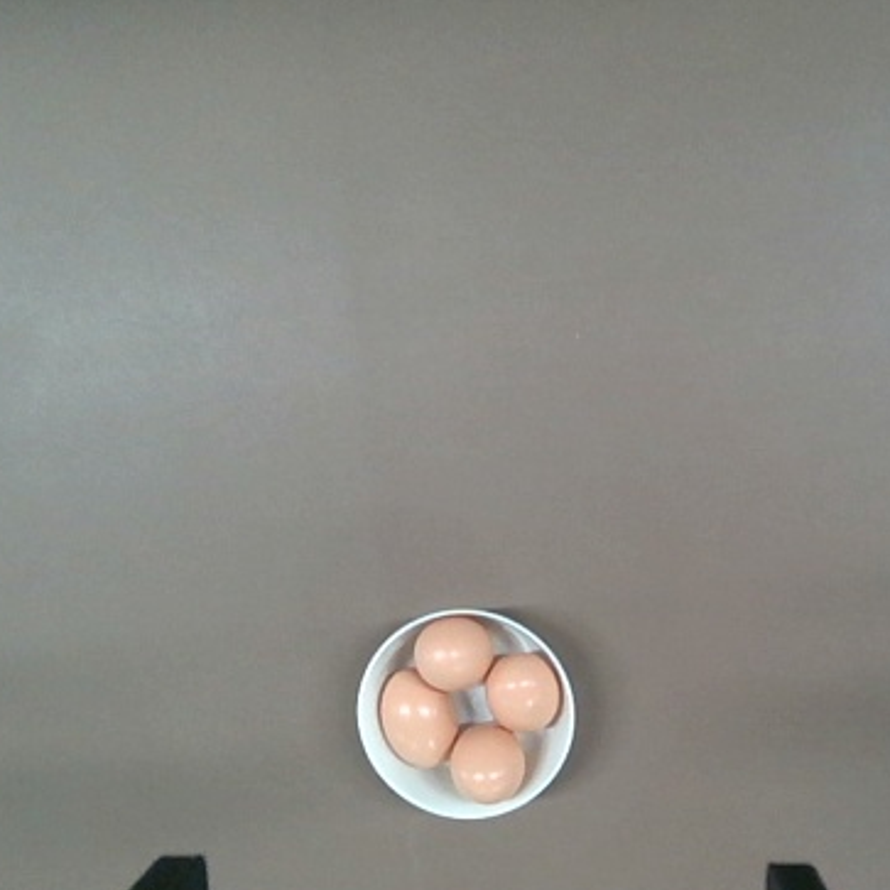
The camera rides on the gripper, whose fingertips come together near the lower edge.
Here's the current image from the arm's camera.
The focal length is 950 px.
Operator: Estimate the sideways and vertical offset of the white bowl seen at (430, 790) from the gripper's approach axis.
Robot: 5.7 cm left and 12.4 cm down
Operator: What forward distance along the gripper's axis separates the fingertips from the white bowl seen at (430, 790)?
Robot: about 35.7 cm
